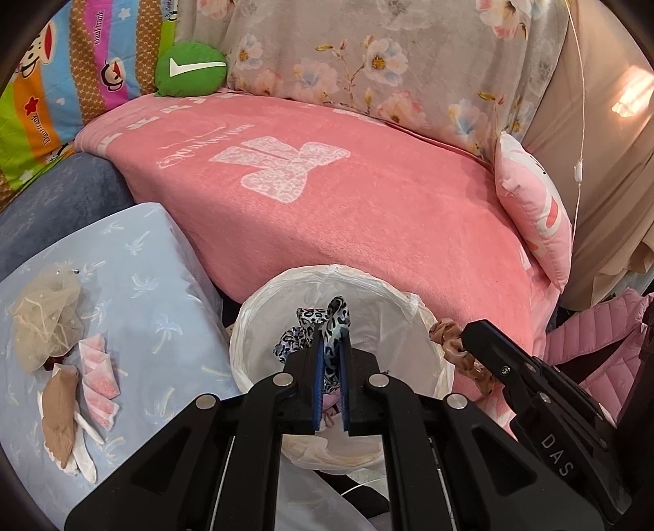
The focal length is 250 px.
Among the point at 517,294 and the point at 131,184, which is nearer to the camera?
the point at 517,294

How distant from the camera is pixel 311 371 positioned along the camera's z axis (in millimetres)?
84

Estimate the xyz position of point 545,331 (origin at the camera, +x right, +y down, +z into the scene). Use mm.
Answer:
(651, 196, 547)

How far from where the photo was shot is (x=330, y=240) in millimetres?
342

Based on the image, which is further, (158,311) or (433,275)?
(433,275)

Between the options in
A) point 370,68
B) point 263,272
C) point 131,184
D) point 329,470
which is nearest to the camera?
point 329,470

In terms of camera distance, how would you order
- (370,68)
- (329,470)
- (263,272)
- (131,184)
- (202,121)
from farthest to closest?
1. (370,68)
2. (202,121)
3. (131,184)
4. (263,272)
5. (329,470)

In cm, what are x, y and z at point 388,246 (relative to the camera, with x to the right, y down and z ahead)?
(8.1, -2.9, 35.4)

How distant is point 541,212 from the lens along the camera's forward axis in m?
0.424

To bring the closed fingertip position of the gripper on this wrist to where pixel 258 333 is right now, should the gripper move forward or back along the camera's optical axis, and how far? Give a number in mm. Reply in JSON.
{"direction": "forward", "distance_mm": 166}

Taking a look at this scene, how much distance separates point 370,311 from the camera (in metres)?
0.371

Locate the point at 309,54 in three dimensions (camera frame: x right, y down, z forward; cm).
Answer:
(-8.5, -78.0, 67.4)

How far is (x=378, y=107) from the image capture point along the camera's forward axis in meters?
0.763

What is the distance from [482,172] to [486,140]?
135 mm

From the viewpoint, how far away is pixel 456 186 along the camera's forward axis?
1.796 ft

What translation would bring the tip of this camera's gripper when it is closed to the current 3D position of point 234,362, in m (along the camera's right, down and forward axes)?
(-0.096, 0.059, 0.089)

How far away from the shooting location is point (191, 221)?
1.365ft

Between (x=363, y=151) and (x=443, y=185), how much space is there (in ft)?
0.689

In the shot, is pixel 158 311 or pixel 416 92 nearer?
pixel 158 311

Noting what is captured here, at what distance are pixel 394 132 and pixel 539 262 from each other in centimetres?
60.7

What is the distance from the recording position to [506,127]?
1.910 feet

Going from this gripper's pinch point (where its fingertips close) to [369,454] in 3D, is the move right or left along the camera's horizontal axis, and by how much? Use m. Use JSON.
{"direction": "right", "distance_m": 0.035}

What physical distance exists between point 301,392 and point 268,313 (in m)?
0.243

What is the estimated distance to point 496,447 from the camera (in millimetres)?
45

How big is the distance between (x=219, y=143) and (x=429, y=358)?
571 millimetres

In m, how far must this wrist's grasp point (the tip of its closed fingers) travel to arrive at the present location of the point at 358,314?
0.258

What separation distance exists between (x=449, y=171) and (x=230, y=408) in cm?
70.7
